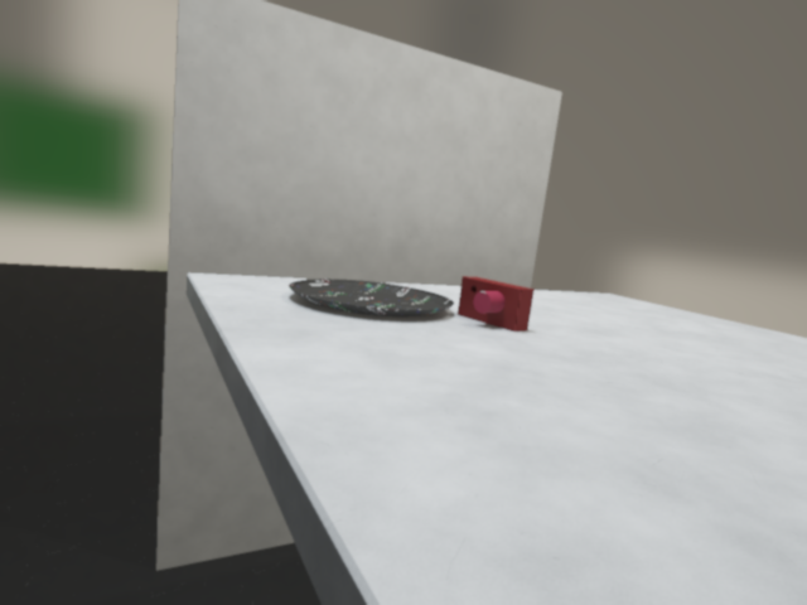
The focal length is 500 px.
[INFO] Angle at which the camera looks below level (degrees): 9°
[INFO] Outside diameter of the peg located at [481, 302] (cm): 2.2 cm
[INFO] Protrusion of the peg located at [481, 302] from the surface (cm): 2.3 cm
